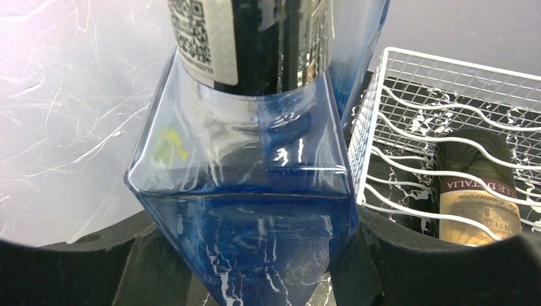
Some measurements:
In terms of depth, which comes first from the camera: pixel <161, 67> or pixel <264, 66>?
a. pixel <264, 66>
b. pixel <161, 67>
a. pixel <264, 66>
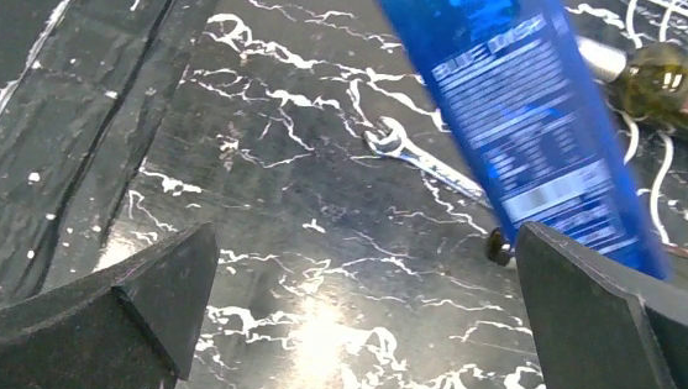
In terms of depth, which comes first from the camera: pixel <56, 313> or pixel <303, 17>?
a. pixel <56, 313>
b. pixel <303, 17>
a. pixel <56, 313>
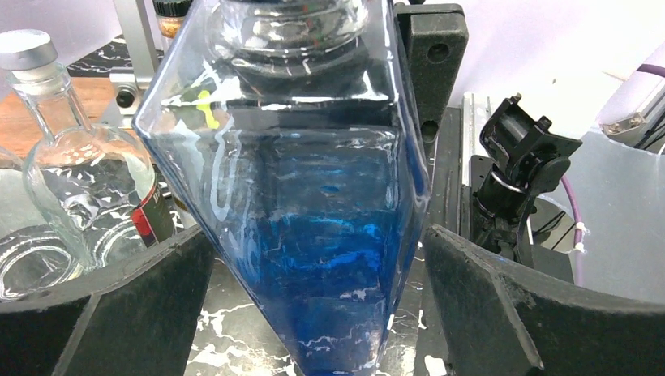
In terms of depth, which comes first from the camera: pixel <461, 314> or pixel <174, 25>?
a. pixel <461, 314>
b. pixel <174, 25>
a. pixel <461, 314>
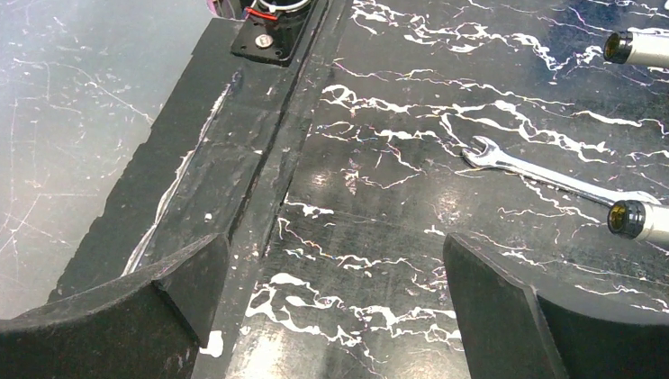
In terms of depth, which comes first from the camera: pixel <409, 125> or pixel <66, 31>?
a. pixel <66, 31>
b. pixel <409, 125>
b. pixel <409, 125>
